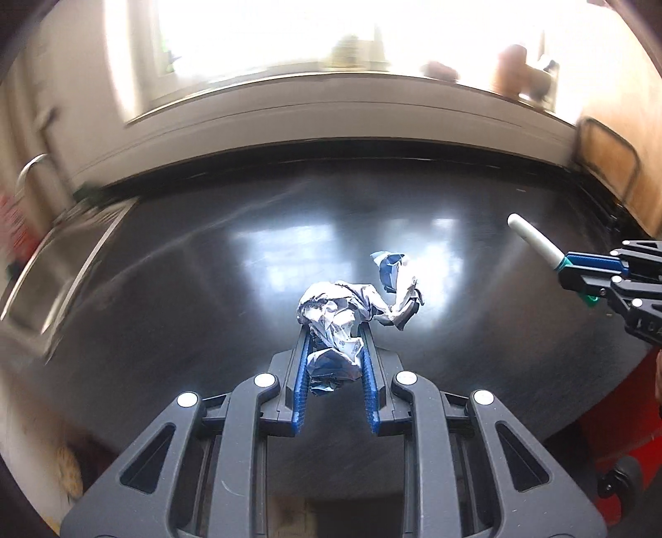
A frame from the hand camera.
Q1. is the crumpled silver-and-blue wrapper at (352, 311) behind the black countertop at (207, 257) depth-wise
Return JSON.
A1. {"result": false}

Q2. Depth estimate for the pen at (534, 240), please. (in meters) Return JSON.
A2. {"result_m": 0.138}

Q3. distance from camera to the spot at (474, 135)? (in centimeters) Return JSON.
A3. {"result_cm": 42.4}

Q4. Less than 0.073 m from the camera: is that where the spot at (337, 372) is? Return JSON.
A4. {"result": false}

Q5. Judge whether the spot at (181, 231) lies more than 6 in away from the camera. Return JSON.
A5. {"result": true}

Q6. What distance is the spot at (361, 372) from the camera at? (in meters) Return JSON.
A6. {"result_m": 0.095}

